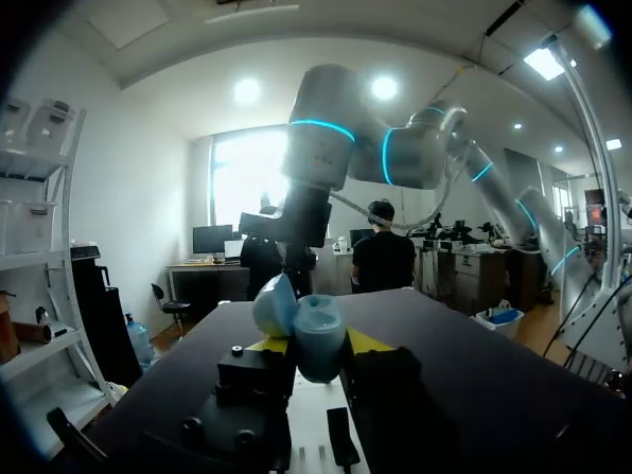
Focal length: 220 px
> Of the spot at column 225, row 243 and the spot at column 462, row 320, which is a longer way from the camera?
The spot at column 225, row 243.
> Would the case @ column 316, row 328 be farther from the viewpoint than the spot at column 171, row 214? True or false?
False.
> Measure how far the spot at column 137, row 186 and the case @ column 316, row 328 are from each other.
About 2.43 m.
> How far is the spot at column 192, row 194 beyond the spot at column 174, row 197 as seen from the camera?
About 0.42 m.
> Please compute the straight-line distance between the spot at column 171, row 214 and the spot at column 265, row 161.
About 1.40 m.
> Any idea how far the spot at column 192, row 194 is from the spot at column 225, row 243?
About 1.15 m.
